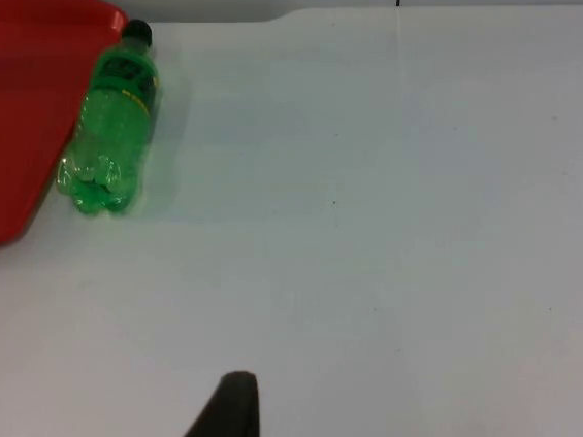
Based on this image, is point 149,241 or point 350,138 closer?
point 149,241

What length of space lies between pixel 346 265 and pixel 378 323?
0.057m

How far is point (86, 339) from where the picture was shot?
451mm

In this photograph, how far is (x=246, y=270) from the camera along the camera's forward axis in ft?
1.606

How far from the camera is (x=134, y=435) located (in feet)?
1.316

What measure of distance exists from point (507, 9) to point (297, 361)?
1.677ft

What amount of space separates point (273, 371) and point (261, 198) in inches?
6.62

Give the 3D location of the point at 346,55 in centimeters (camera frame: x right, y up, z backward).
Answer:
(5.8, 17.5, -68.4)

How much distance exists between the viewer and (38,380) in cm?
43.0

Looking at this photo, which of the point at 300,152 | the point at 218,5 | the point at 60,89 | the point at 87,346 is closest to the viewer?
the point at 87,346

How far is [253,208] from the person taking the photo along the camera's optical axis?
0.535 metres

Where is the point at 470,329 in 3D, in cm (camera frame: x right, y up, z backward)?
(12.7, -7.9, -44.8)

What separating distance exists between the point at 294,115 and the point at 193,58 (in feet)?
0.487

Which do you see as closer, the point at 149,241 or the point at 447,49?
the point at 149,241

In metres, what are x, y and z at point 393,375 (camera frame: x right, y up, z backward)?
(0.069, -0.107, -0.425)

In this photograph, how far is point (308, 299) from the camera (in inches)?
18.47

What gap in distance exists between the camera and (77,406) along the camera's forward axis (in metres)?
0.416

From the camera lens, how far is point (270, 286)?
47.8 centimetres

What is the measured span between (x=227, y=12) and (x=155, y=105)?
0.189 meters

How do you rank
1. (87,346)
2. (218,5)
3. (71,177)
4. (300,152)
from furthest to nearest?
(218,5) > (300,152) > (71,177) > (87,346)

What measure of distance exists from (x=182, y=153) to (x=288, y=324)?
21.3cm

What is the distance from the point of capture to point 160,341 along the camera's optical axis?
448 millimetres
